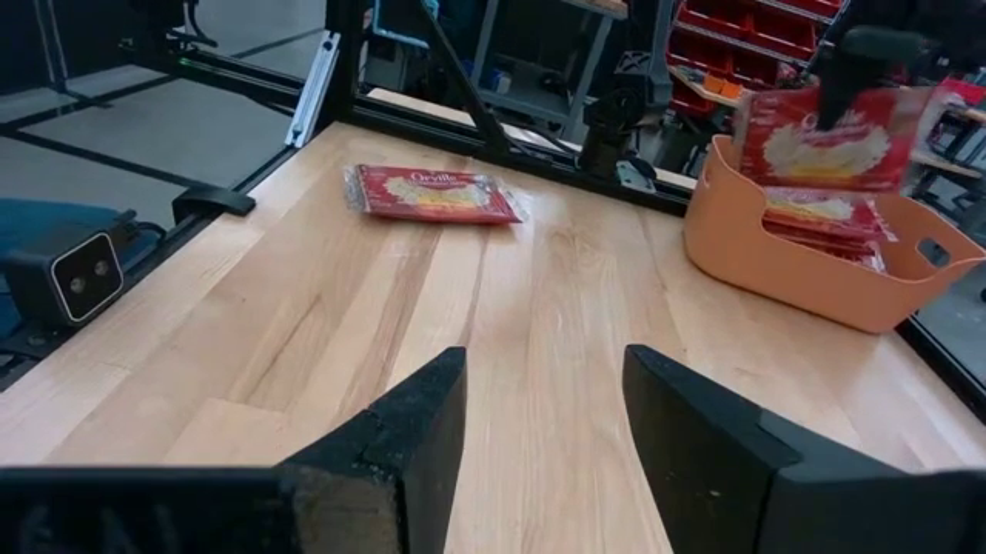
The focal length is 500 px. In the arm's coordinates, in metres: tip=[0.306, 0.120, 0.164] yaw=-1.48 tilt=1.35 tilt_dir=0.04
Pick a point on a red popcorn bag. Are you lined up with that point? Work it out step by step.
Red popcorn bag: pixel (402, 193)
Spot straight below the gripper: below the picture
Gap right in the picture ≈ -0.074 m
Gap up in the picture ≈ 0.379 m
Picture right, in the arm's axes = (cos(yaw), sin(yaw)) = (cos(-1.48), sin(-1.48)) = (0.091, -0.996)
Picture up, in the arm's axes = (-sin(yaw), cos(yaw)) = (0.996, 0.091)
Move = gap right × picture right + gap up × picture up = -0.074 × (0.091, -0.996) + 0.379 × (0.996, 0.091) = (0.371, 0.108) m
Goal = tip + move = (0.306, 0.120) + (0.371, 0.108) = (0.677, 0.228) m
Distance to move = √(0.371² + 0.108²) = 0.386 m
Lined up (within 0.02 m)? 0.386 ≥ 0.02, so no
